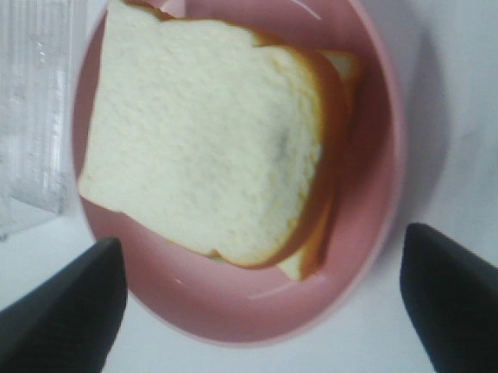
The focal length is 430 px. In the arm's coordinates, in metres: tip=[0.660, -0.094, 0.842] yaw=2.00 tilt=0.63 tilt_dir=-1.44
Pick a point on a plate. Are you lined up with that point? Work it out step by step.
Plate: pixel (221, 303)
Going straight down, the gripper lands at: (364, 190)
Gap right in the picture ≈ -0.077 m
Gap up in the picture ≈ -0.078 m
Picture right, in the arm's axes = (cos(yaw), sin(yaw)) = (cos(2.00), sin(2.00)) = (-0.416, 0.909)
Picture up, in the arm's axes = (-sin(yaw), cos(yaw)) = (-0.909, -0.416)
Move = gap right × picture right + gap up × picture up = -0.077 × (-0.416, 0.909) + (-0.078) × (-0.909, -0.416) = (0.103, -0.038) m
Target = tip + move = (0.660, -0.094) + (0.103, -0.038) = (0.763, -0.132) m
Length of the move = √(0.103² + (-0.038)²) = 0.110 m
Lined up (within 0.02 m)? 0.110 ≥ 0.02, so no
